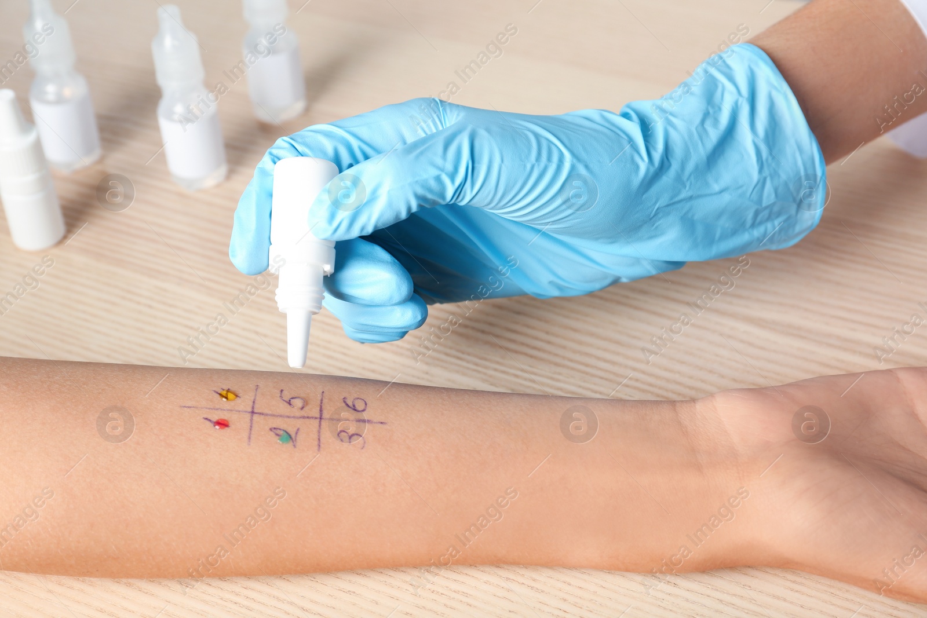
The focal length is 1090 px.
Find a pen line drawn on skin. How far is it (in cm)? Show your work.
Pixel: (293, 437)
Endpoints: (182, 407), (386, 423)
Apparent span = √((386 - 182)² + (423 - 407)²) = 205 px
Physical span ≈ 6.5 cm
Depth = focal length · physical span / apparent span = 1090 · 6.5 / 205 = 34.6 cm
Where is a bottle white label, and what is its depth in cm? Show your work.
Pixel: (67, 130)
Endpoints: (32, 98), (89, 162)
Apparent span = √((89 - 32)² + (162 - 98)²) = 86 px
Physical span ≈ 3.6 cm
Depth = focal length · physical span / apparent span = 1090 · 3.6 / 86 = 45.6 cm
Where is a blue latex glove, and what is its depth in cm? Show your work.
Pixel: (549, 192)
Endpoints: (234, 242), (818, 150)
Apparent span = √((818 - 234)² + (242 - 150)²) = 591 px
Physical span ≈ 20.8 cm
Depth = focal length · physical span / apparent span = 1090 · 20.8 / 591 = 38.4 cm
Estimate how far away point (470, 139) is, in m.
0.351
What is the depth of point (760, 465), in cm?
34.2
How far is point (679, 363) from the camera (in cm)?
38.7
